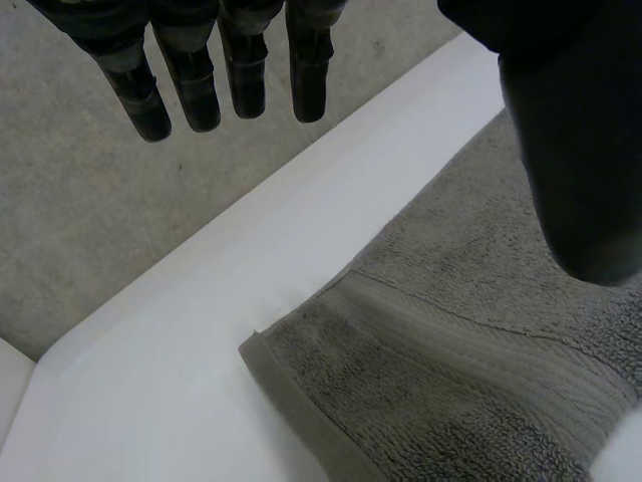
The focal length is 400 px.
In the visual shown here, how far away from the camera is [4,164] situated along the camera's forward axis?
532mm

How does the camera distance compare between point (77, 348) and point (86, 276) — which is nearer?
point (77, 348)

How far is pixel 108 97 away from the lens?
1.852 ft

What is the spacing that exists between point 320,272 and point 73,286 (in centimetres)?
46.9

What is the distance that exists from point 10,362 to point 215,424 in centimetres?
46.6

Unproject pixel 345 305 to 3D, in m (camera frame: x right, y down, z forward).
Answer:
(0.017, 0.044, 0.282)

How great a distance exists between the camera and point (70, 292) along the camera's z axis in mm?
605

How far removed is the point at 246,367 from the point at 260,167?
0.460 meters

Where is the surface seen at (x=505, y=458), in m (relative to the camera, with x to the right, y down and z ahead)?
(0.073, 0.085, 0.155)

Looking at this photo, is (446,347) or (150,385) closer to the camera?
(446,347)

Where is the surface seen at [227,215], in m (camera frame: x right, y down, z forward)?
(-0.153, -0.047, 0.638)

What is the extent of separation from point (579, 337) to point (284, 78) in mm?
612

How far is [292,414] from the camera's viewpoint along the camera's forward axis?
0.228 metres

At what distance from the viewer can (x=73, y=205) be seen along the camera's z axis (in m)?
0.579

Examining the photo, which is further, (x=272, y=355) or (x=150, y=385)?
(x=150, y=385)

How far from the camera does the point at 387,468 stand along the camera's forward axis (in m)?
0.175

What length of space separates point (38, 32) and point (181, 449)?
562mm

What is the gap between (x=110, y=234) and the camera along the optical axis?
60.9cm

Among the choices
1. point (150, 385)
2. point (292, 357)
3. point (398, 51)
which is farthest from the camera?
point (398, 51)

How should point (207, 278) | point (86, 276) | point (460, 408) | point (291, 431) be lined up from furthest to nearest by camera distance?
point (86, 276) → point (207, 278) → point (291, 431) → point (460, 408)

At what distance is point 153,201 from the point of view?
0.624 meters

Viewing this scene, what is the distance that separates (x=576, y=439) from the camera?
0.150 metres

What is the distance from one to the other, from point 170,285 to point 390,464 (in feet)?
1.362
